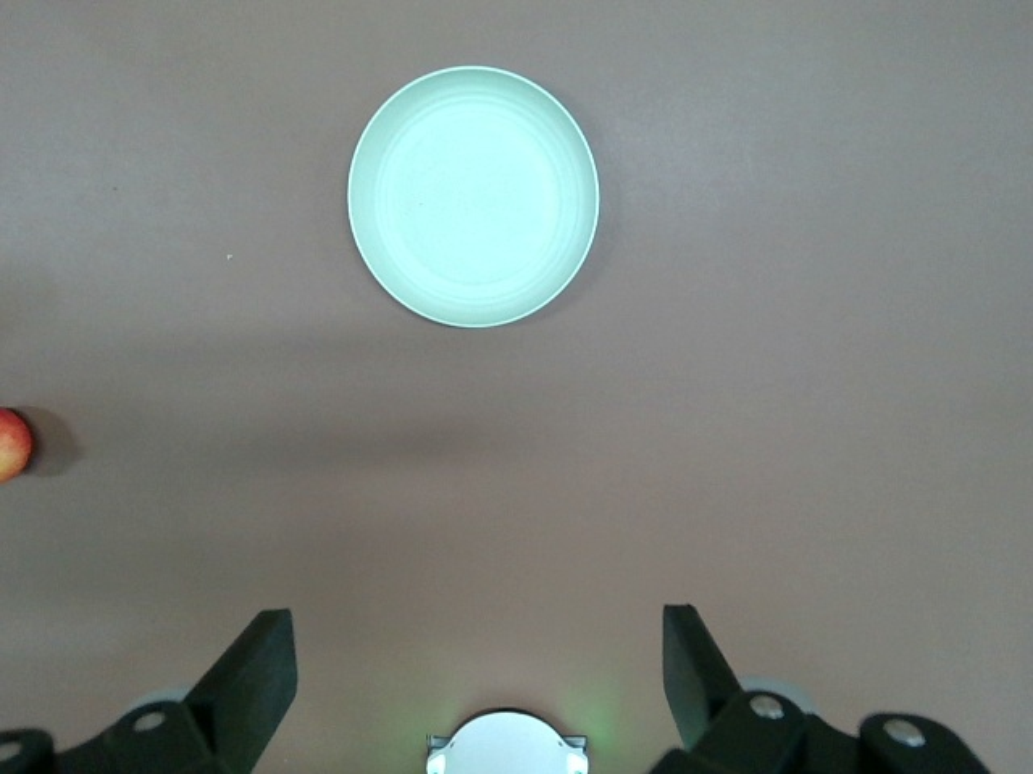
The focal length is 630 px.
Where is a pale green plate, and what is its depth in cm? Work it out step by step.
Location: (472, 181)
Edge pixels: (473, 66), (473, 326)
Apparent size = 326 - 66 = 260 px
True size ≈ 22.5 cm
Distance = focal length · true size / apparent size = 630 · 22.5 / 260 = 54.5 cm
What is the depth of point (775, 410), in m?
0.620
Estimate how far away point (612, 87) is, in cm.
55.2
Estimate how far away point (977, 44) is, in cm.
53.7
